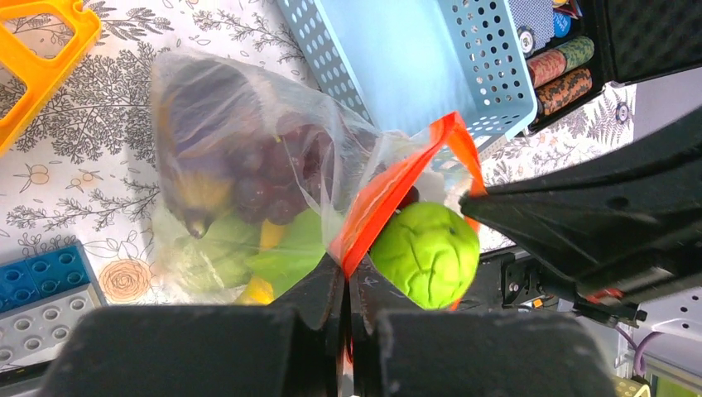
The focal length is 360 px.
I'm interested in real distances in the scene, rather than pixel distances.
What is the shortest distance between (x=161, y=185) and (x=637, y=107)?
816 mm

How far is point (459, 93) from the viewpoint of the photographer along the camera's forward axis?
1.503 feet

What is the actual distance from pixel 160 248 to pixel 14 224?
0.332 feet

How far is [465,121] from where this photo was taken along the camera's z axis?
1.522 feet

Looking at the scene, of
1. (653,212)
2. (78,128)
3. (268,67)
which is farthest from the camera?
(268,67)

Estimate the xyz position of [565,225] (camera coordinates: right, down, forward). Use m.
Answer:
(0.116, 0.012, 0.192)

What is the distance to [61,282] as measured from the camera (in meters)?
0.269

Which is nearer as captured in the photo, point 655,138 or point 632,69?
point 655,138

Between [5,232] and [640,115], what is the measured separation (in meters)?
0.933

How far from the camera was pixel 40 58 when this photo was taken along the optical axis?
0.247 metres

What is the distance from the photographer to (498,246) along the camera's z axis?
0.531 m

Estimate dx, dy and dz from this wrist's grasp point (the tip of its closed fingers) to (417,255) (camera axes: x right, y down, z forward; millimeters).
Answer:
(35, 8, 32)

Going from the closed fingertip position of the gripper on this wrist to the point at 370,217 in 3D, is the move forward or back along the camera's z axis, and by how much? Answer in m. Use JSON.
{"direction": "back", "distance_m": 0.037}

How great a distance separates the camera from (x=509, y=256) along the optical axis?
1.760 ft

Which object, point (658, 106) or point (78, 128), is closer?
point (78, 128)

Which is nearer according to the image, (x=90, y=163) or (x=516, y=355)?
(x=516, y=355)

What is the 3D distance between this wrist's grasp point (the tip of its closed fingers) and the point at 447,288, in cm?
6.4

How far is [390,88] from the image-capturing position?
1.348 ft

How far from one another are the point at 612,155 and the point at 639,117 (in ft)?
2.188

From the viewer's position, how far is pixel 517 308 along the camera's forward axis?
0.560m

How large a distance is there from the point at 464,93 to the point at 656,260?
341 millimetres

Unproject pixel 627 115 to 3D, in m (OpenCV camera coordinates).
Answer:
(0.515, -0.163, 0.658)

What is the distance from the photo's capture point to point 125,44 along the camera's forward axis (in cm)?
29.0

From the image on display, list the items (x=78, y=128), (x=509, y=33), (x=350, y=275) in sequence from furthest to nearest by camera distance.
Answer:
(x=509, y=33), (x=78, y=128), (x=350, y=275)

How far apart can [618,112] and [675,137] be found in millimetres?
607

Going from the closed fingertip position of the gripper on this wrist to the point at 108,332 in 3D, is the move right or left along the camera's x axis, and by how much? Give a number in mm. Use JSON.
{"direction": "left", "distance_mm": 20}

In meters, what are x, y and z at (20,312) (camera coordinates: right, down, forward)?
(-0.233, 0.077, 0.247)
